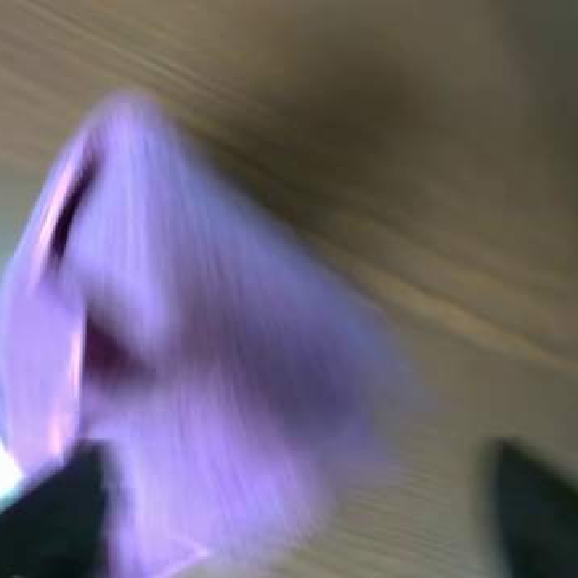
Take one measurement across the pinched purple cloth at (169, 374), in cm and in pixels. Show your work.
Actual span ≈ 24.4 cm
Opposite edges: (25, 237), (322, 519)
Apparent span = √((322 − 25)² + (519 − 237)²) = 410 px
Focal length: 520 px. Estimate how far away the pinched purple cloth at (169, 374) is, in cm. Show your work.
Distance from the camera = focal length × actual span / apparent span = 520 × 24.4 / 410 = 30.9 cm
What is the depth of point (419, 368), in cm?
32.8
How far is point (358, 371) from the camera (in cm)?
32.2
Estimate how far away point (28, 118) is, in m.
0.28
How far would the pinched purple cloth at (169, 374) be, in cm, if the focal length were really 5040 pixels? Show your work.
Distance from the camera = focal length × actual span / apparent span = 5040 × 24.4 / 410 = 299.9 cm
